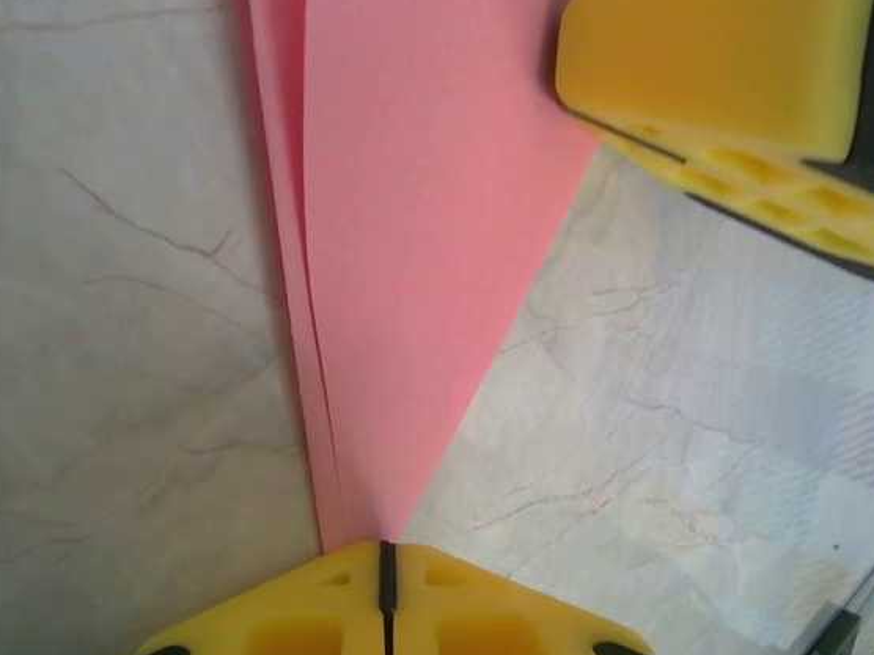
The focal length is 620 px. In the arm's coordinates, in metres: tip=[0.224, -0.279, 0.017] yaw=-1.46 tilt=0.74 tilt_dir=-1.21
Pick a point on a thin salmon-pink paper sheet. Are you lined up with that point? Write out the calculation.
Thin salmon-pink paper sheet: pixel (428, 162)
Spot straight below the gripper: (375, 570)
Error right in the image ≈ 0.008 m
Error up in the image ≈ 0.061 m
Image right, in the arm's axes = (cos(yaw), sin(yaw)) = (cos(-1.46), sin(-1.46)) = (0.111, -0.994)
Image up, in the arm's axes = (-sin(yaw), cos(yaw)) = (0.994, 0.111)
Move = error right · image right + error up · image up = 0.008 · (0.111, -0.994) + 0.061 · (0.994, 0.111) = (0.062, -0.001) m
Target = tip + move = (0.224, -0.279) + (0.062, -0.001) = (0.286, -0.280) m
Length of the move = √(0.062² + (-0.001)²) = 0.062 m
Lined up (within 0.02 m)? 0.062 ≥ 0.02, so no
